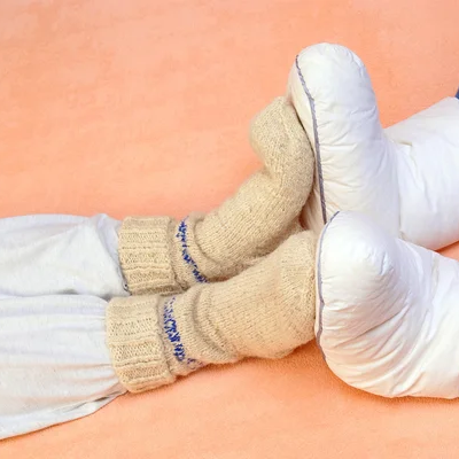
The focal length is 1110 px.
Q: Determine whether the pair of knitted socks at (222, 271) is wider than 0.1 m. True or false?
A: true
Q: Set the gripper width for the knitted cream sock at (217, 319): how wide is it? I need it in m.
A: 0.09 m
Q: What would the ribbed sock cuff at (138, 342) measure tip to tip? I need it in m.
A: 0.10 m
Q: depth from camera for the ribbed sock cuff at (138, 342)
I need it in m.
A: 1.22 m
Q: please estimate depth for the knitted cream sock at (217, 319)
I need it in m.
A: 1.22 m
